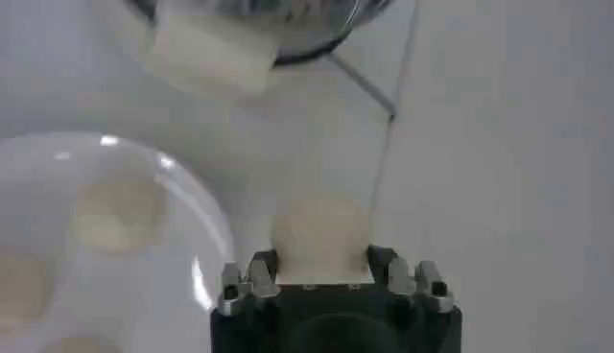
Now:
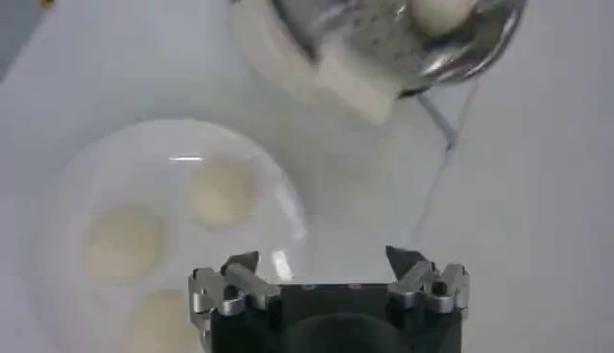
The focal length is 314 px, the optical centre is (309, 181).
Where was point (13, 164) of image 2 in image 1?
out of view
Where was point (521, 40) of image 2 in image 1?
out of view
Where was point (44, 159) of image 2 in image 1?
out of view
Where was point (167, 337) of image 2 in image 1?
out of view
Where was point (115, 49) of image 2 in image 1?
out of view
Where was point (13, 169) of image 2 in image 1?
out of view
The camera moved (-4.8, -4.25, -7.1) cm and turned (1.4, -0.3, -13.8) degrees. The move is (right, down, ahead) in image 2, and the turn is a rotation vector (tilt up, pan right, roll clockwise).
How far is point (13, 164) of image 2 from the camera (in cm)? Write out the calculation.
In image 1: out of view, so can't triangulate
Estimated depth ~ 31.8 cm
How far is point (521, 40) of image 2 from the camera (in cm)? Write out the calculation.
In image 1: out of view, so can't triangulate
Estimated depth ~ 59.5 cm
